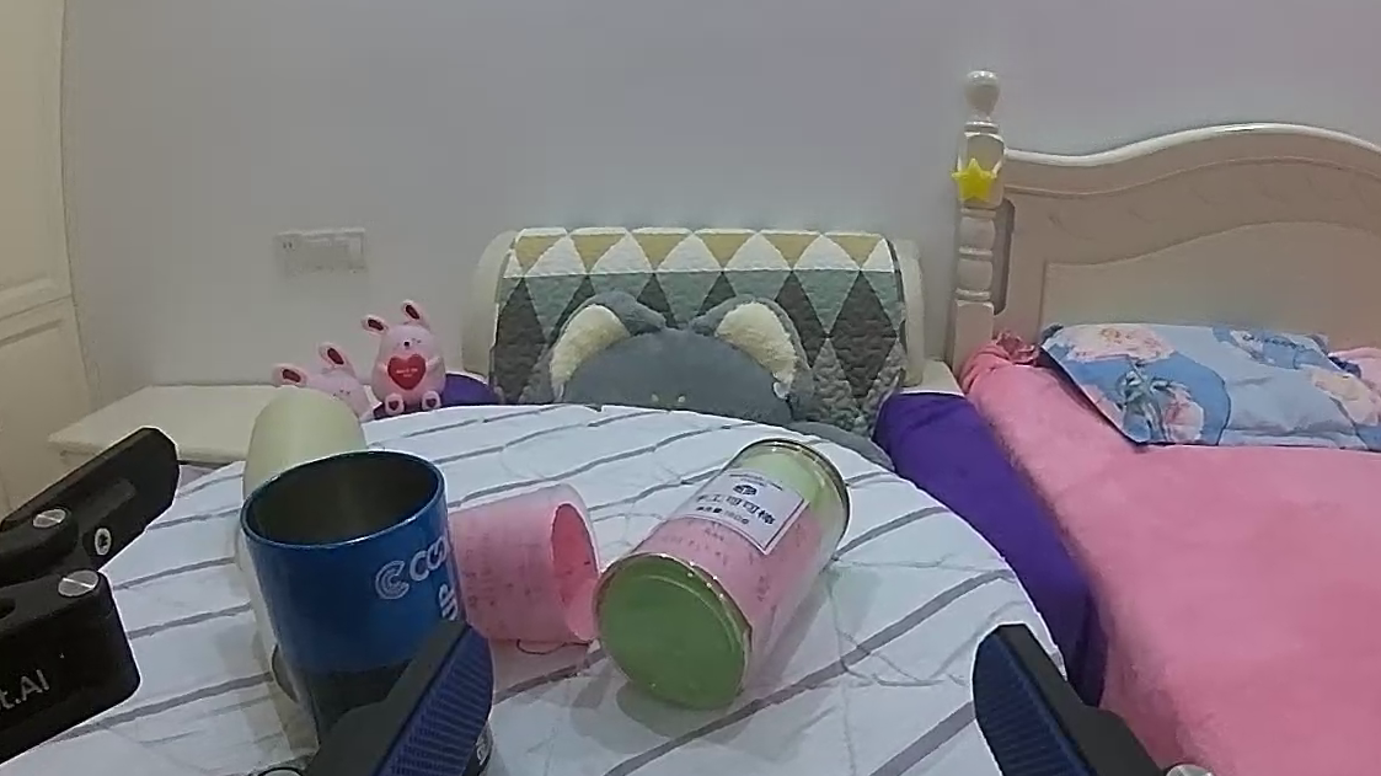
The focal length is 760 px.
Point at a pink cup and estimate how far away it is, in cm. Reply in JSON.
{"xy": [520, 574], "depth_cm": 29.6}
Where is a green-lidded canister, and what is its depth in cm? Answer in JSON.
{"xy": [724, 588], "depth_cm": 26.2}
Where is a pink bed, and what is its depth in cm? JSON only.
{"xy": [1359, 605], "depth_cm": 55.0}
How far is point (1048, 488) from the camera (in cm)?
85.7
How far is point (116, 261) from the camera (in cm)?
144.0
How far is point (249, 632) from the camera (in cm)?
30.5
